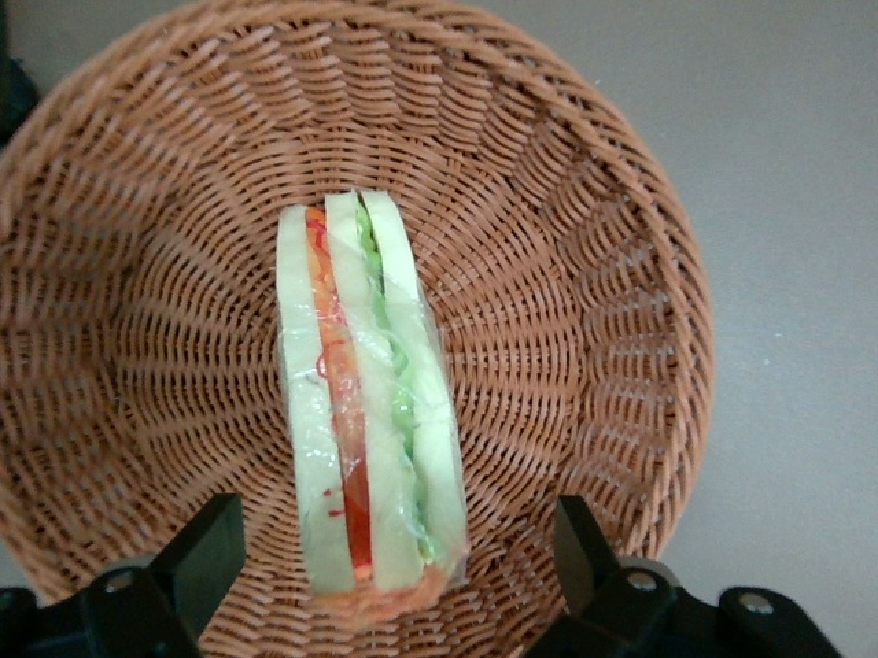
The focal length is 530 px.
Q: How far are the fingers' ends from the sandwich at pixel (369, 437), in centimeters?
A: It's 2.7 cm.
